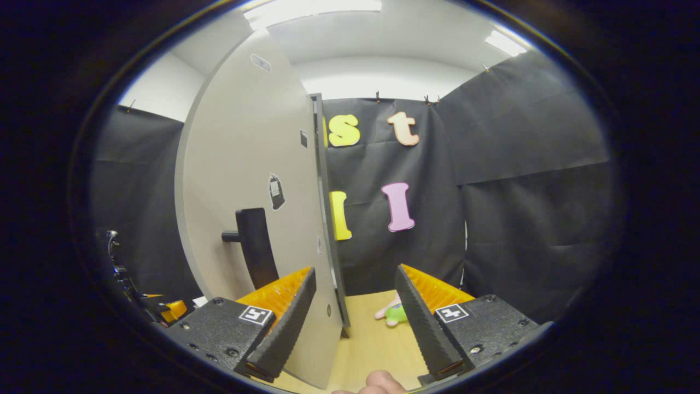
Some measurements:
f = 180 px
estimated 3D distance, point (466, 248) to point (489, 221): 26 centimeters
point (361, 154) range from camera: 91 centimeters
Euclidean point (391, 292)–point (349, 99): 129 centimeters
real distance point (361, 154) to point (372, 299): 85 centimeters
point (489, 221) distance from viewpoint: 69 centimeters
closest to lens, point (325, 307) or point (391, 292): point (325, 307)
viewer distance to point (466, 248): 85 centimeters
